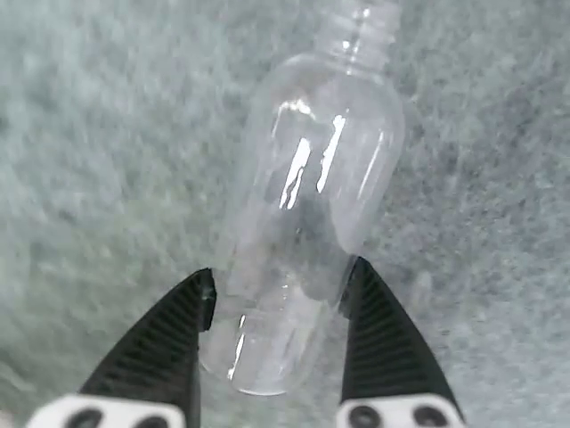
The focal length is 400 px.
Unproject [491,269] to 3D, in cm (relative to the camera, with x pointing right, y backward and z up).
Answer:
(7.3, -14.9, -2.0)

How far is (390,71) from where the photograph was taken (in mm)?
119

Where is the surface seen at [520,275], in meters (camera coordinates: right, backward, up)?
(0.084, -0.149, -0.022)

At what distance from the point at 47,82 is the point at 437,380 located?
0.448ft

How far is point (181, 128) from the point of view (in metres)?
0.13

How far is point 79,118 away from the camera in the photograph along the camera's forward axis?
0.13 m

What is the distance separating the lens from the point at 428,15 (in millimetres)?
118

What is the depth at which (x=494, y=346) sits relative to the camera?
162 mm

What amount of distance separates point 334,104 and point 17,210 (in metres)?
0.12

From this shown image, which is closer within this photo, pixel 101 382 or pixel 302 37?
pixel 101 382

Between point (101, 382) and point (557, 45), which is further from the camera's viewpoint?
point (557, 45)

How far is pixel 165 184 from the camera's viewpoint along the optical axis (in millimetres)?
136

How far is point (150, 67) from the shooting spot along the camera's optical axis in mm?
123

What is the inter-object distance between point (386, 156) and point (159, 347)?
83mm

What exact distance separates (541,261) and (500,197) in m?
0.03

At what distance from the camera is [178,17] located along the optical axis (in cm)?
11.8
